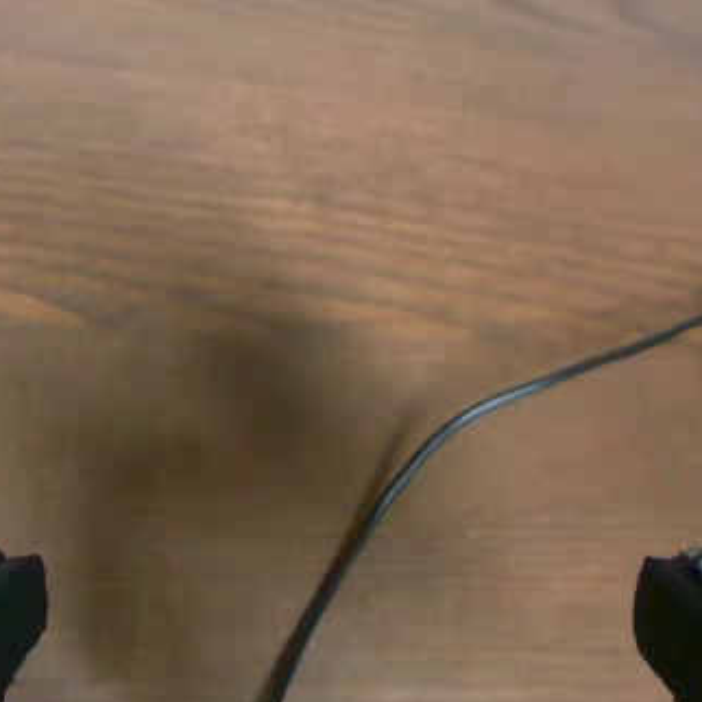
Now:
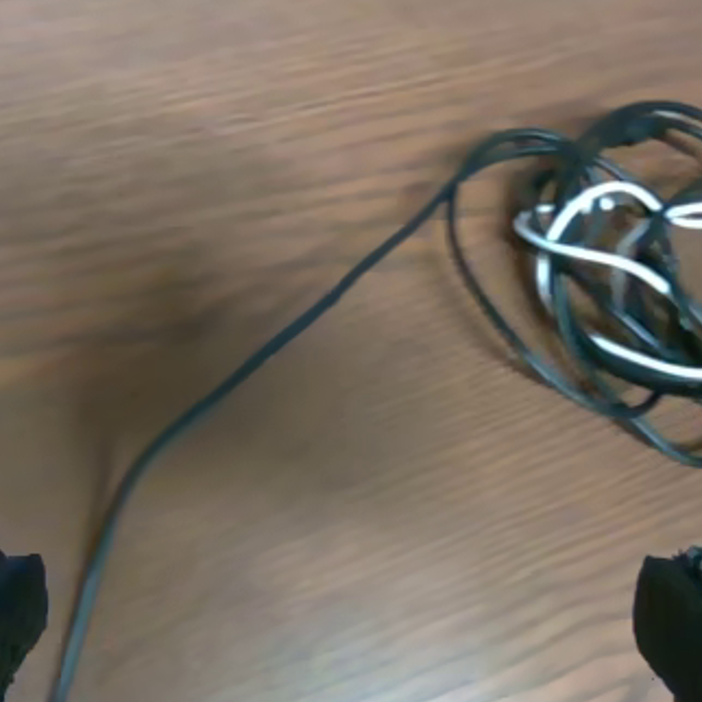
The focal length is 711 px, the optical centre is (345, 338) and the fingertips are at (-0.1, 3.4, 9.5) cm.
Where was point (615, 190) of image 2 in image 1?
out of view
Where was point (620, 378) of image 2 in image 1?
out of view
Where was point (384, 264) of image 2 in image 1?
[671, 341]
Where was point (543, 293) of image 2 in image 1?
out of view
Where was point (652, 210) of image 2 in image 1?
out of view
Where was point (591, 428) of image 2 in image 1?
out of view
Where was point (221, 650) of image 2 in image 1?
[469, 614]
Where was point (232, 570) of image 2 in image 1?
[494, 548]
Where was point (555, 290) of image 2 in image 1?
out of view
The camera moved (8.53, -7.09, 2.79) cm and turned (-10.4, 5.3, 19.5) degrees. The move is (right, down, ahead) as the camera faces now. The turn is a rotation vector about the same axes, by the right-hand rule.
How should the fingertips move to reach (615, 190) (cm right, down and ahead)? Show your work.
In image 1: out of view, so can't triangulate
Depth by eye ≈ 28.2 cm
Right of the camera = (x - centre x) · depth / focal length = (615 - 345) · 28.2 / 711 = 10.7 cm
Down from the camera = (y - centre y) · depth / focal length = (190 - 338) · 28.2 / 711 = -5.9 cm
From the fingertips = (right, down, depth) - fingertips = (10.7, -5.9, 28.2) - (-0.1, 3.4, 9.5) = (10.8, -9.3, 18.7) cm
Between the fingers? no
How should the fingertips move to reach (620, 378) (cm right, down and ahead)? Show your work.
In image 1: out of view, so can't triangulate
Depth by eye ≈ 27.7 cm
Right of the camera = (x - centre x) · depth / focal length = (620 - 345) · 27.7 / 711 = 10.7 cm
Down from the camera = (y - centre y) · depth / focal length = (378 - 338) · 27.7 / 711 = 1.6 cm
From the fingertips = (right, down, depth) - fingertips = (10.7, 1.6, 27.7) - (-0.1, 3.4, 9.5) = (10.8, -1.8, 18.2) cm
Between the fingers? no
